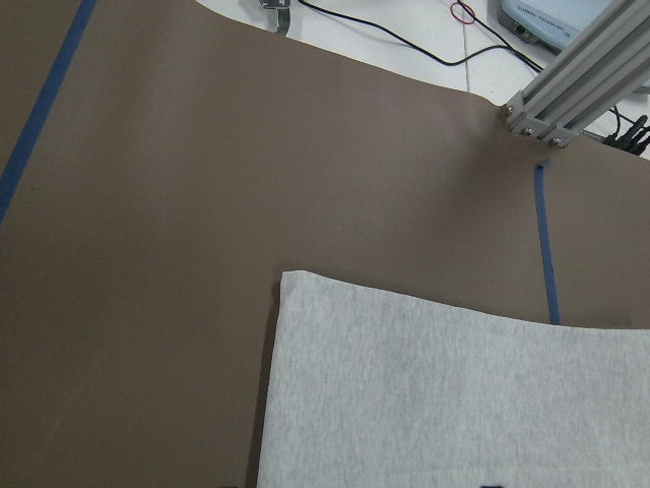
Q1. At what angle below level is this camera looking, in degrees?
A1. 60

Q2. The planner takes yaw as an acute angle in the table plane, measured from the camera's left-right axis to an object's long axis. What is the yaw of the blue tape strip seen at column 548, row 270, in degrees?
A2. 83

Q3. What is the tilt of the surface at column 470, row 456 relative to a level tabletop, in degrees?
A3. 1

